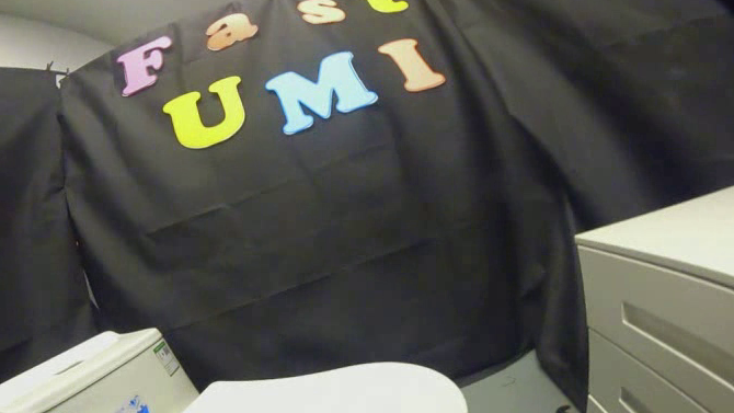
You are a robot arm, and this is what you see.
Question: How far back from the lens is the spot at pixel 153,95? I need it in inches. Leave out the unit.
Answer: 45.1

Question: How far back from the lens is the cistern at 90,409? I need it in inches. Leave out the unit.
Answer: 10.3

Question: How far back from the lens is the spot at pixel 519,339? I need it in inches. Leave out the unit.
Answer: 43.8

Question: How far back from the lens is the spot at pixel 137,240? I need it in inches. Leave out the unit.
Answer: 38.3

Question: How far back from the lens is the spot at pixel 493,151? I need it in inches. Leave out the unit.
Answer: 44.6

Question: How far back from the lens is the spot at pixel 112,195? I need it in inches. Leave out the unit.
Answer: 38.3

